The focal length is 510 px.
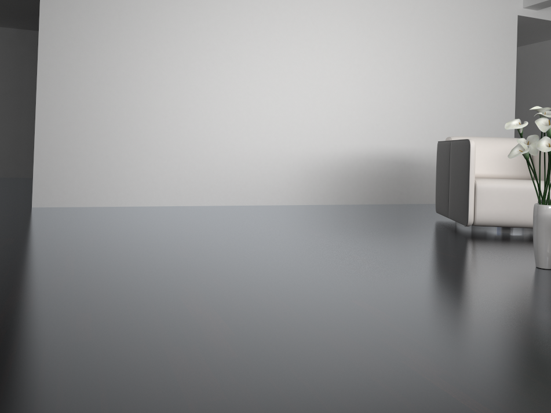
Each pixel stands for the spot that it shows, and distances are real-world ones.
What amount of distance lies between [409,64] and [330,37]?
3.24 ft

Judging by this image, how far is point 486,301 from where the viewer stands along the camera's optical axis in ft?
6.36

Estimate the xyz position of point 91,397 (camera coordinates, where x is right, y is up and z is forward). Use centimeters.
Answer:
(-39, -40, 113)

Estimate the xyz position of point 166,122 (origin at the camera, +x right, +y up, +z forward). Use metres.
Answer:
(-0.99, 0.76, 4.56)

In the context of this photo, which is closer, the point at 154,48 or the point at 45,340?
the point at 45,340

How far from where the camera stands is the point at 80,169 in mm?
4350

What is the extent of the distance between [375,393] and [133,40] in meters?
3.98

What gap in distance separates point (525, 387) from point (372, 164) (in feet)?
13.9

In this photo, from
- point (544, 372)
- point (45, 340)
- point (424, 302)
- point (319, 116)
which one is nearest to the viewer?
point (544, 372)

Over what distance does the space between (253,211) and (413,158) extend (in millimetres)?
2093

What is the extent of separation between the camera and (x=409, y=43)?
17.7 ft

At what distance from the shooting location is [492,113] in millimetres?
5902

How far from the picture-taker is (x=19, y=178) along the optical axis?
760 cm

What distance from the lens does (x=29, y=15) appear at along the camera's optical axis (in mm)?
6662

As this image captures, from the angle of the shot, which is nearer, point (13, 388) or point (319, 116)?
point (13, 388)

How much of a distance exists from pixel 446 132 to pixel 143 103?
3336mm

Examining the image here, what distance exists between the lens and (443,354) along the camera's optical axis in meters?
1.42

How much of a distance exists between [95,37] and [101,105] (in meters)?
0.58

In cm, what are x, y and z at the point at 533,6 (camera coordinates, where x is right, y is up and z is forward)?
(308, 237, 582)

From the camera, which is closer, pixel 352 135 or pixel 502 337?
pixel 502 337

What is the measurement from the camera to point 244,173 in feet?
16.0

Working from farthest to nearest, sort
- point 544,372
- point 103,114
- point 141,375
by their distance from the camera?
point 103,114 > point 544,372 > point 141,375

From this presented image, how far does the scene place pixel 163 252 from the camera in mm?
2633
